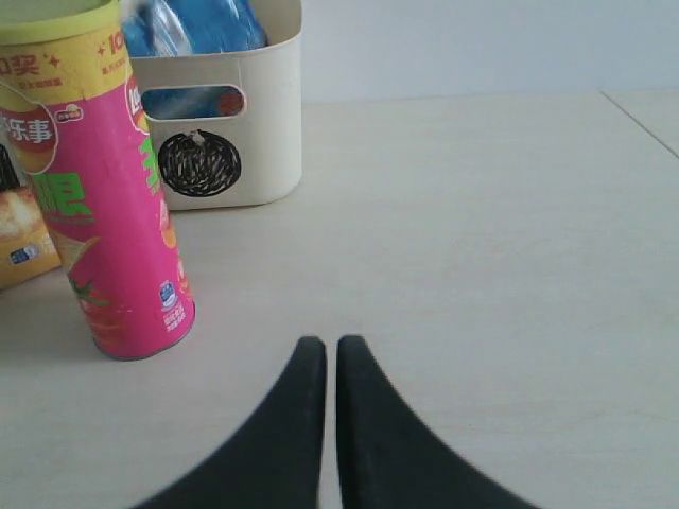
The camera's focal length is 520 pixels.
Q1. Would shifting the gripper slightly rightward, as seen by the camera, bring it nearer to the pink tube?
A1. no

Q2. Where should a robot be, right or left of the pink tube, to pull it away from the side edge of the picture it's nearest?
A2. right

